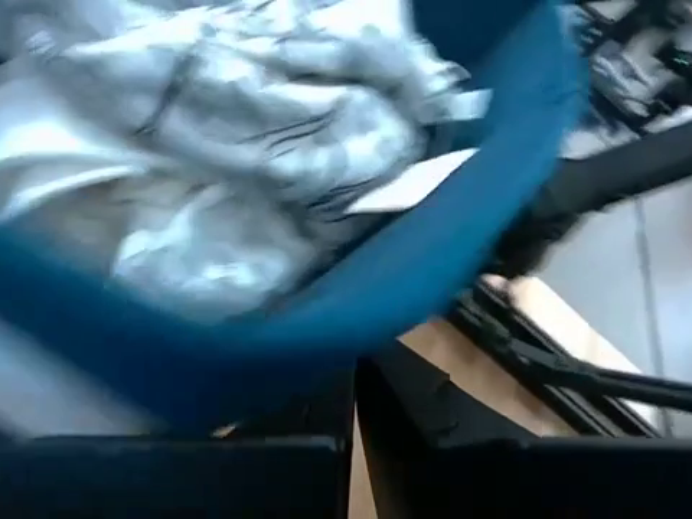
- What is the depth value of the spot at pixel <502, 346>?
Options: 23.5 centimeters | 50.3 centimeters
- 50.3 centimeters
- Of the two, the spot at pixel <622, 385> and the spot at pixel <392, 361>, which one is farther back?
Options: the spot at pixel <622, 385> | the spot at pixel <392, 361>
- the spot at pixel <622, 385>
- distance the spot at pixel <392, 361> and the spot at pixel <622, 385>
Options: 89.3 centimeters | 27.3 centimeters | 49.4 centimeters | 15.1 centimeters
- 49.4 centimeters
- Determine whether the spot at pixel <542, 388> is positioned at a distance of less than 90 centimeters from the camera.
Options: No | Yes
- Yes
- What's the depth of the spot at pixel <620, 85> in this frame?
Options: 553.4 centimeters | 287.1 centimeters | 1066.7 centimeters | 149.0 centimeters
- 149.0 centimeters
